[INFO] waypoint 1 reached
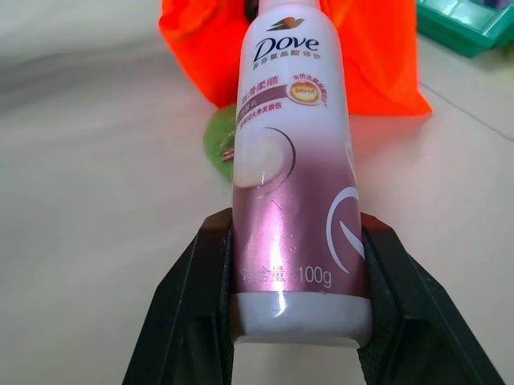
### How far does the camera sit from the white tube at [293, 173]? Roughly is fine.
8 cm

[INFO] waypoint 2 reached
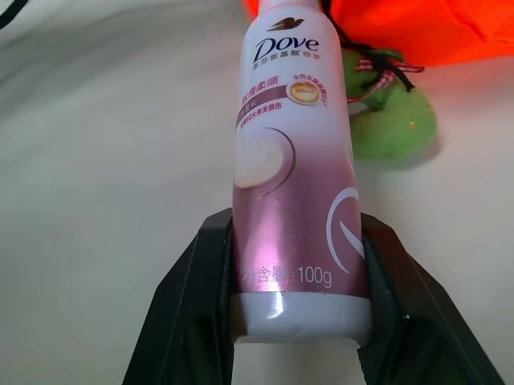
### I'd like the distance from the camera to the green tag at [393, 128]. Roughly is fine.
14 cm

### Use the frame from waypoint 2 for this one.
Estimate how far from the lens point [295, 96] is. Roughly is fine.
9 cm

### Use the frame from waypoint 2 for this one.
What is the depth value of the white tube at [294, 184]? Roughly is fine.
7 cm

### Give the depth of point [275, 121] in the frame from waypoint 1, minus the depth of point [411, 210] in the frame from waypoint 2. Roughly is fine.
-4 cm

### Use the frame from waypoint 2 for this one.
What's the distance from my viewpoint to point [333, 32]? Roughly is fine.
11 cm

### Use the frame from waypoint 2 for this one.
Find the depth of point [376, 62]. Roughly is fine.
15 cm

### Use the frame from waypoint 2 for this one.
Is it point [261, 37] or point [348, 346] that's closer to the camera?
Point [348, 346]

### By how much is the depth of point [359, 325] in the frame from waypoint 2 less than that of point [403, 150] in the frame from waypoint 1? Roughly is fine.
13 cm

